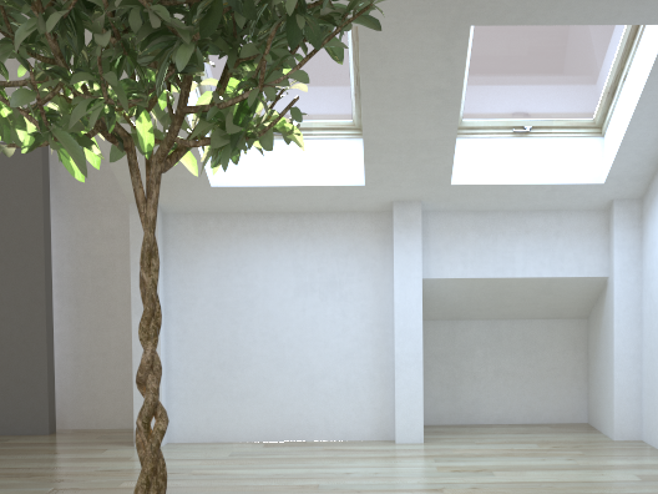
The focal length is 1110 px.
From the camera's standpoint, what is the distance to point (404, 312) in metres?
7.81

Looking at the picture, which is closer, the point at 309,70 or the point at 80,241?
the point at 309,70

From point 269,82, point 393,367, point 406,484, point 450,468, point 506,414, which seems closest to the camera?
point 269,82

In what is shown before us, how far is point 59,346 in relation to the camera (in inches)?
352

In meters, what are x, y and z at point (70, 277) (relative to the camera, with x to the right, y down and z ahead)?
(-2.04, 0.25, 8.95)

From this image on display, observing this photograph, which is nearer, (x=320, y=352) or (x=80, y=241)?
(x=320, y=352)

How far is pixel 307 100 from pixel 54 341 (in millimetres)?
3091

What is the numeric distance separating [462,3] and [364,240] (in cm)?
260

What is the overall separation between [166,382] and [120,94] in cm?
651

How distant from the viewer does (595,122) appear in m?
7.53

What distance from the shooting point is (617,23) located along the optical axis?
19.2 ft

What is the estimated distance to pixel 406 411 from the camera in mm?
7781

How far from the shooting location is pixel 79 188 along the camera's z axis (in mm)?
8979

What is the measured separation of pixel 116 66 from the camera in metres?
1.75

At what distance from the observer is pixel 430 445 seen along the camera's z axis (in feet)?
25.0

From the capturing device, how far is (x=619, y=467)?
6.58 metres

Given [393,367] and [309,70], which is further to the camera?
[393,367]

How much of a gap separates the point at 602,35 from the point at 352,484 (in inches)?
120

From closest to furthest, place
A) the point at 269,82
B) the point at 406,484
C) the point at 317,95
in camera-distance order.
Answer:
the point at 269,82
the point at 406,484
the point at 317,95

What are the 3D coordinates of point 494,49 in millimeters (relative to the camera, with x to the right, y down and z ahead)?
(1007, -1194, 6788)

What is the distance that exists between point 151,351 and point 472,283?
6.32 metres

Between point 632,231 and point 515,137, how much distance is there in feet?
3.57

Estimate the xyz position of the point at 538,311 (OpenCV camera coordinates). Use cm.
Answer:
(165, 50, 859)
